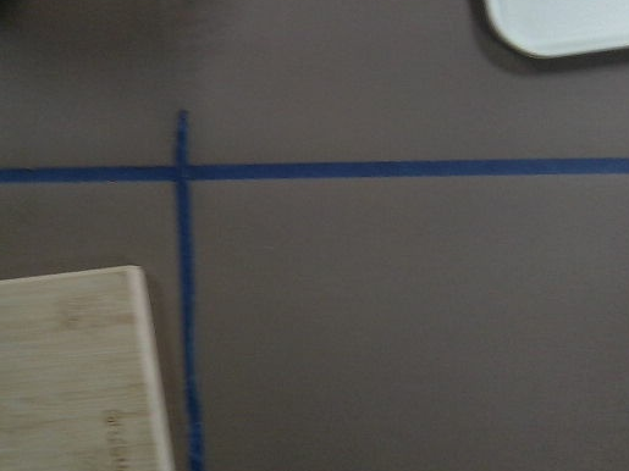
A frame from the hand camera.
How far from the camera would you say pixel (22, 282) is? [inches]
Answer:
12.6 inches
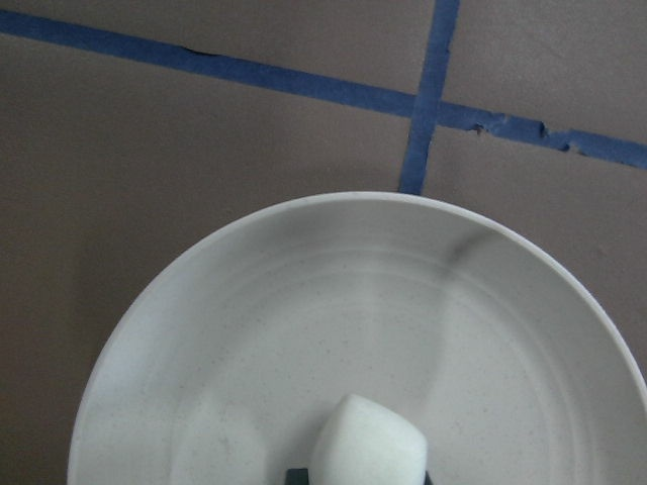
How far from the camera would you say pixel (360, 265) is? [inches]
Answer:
7.1 inches
